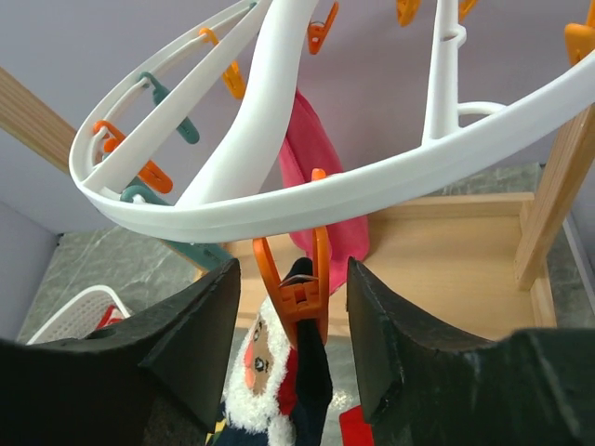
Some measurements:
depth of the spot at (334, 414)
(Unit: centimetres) Around 53 centimetres
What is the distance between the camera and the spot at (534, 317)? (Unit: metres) Around 0.50 metres
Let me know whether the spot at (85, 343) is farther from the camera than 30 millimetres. Yes
